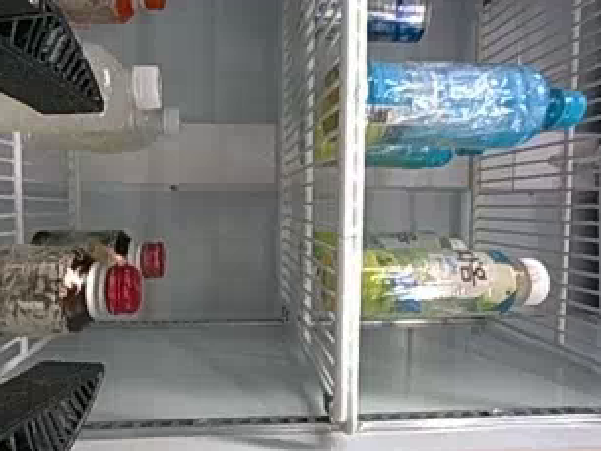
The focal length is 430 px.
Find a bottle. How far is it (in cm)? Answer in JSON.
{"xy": [14, 290], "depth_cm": 29.1}
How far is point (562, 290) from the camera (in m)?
0.466
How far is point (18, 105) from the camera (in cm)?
29.0
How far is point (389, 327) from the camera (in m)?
0.587
